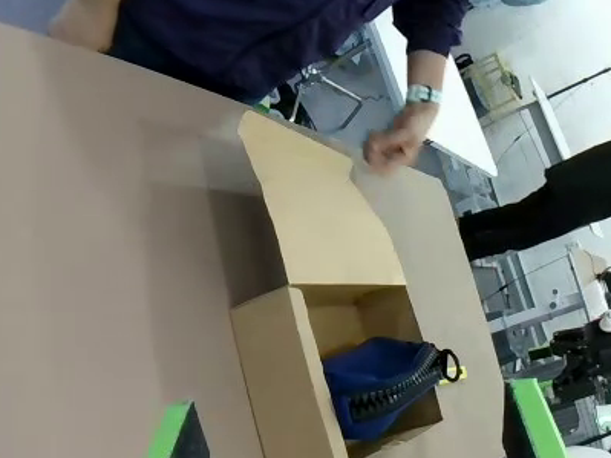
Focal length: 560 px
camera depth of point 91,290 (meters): 0.448
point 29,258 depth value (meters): 0.411
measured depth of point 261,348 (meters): 0.536
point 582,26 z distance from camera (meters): 3.882
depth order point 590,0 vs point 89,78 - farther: point 590,0
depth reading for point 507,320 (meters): 2.484
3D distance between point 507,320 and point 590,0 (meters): 2.983
